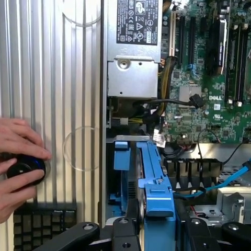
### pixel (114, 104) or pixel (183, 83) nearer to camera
pixel (114, 104)

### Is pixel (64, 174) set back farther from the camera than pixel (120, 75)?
Yes

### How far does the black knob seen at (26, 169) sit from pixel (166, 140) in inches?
10.8

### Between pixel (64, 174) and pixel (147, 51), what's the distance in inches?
12.3

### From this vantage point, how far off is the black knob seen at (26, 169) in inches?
15.4

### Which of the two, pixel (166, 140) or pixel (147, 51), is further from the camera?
pixel (166, 140)

